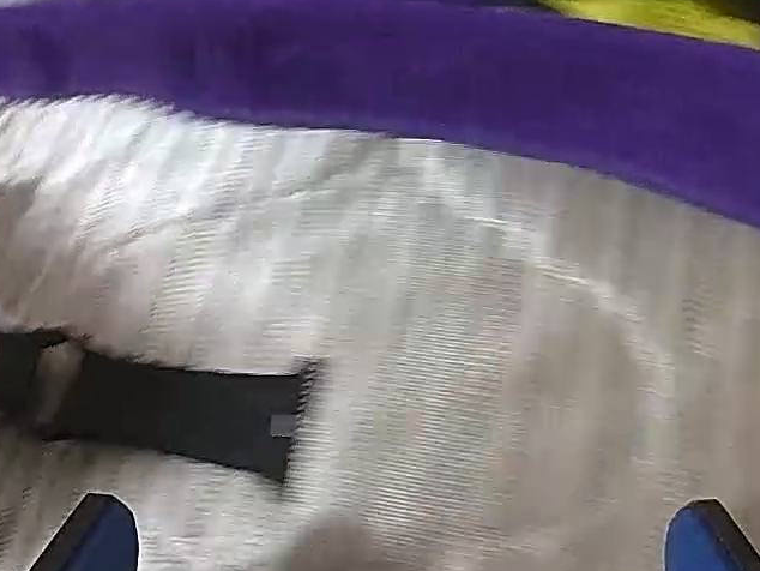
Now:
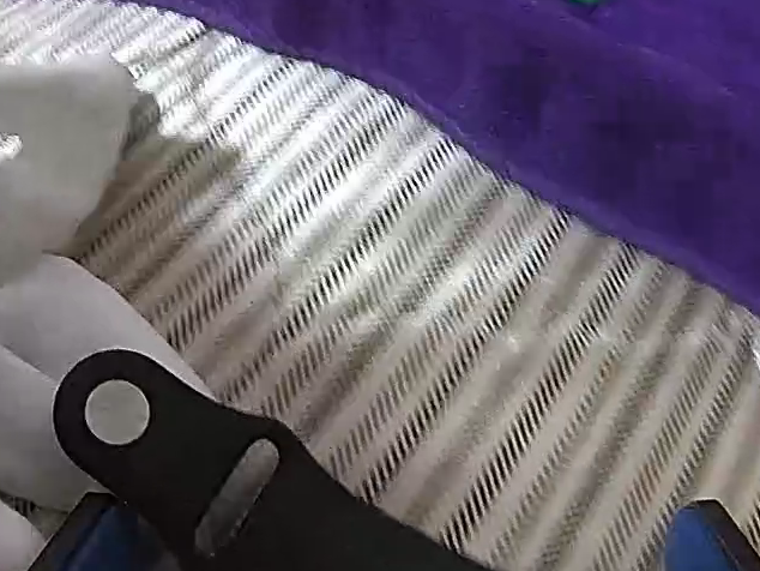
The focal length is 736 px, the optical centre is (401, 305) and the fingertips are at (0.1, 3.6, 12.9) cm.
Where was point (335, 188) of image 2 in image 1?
[104, 177]
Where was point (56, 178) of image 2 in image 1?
out of view
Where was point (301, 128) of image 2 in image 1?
[76, 146]
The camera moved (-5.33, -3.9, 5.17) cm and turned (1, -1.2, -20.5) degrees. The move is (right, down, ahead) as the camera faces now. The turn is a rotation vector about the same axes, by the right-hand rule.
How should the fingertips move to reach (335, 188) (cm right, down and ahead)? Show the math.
Match in image 1: (104, 177)
Lens distortion: too large to triangulate
Depth ≈ 15.7 cm
Right of the camera = (x - centre x) · depth / focal length = (335 - 401) · 15.7 / 736 = -1.4 cm
Down from the camera = (y - centre y) · depth / focal length = (188 - 305) · 15.7 / 736 = -2.5 cm
From the fingertips = (right, down, depth) - fingertips = (-1.4, -2.5, 15.7) - (0.1, 3.6, 12.9) = (-1.5, -6.1, 2.8) cm
If I closed now, would that point be between the fingertips? no
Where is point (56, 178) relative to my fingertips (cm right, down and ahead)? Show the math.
Match in image 1: out of view, so can't triangulate
Depth ≈ 13.9 cm
Right of the camera ≈ -7.1 cm
Down from the camera ≈ -2.6 cm
From the fingertips = (right, down, depth) - fingertips = (-7.1, -2.6, 13.9) - (0.1, 3.6, 12.9) = (-7.2, -6.2, 1.0) cm
If I closed now, would that point be between the fingertips? no
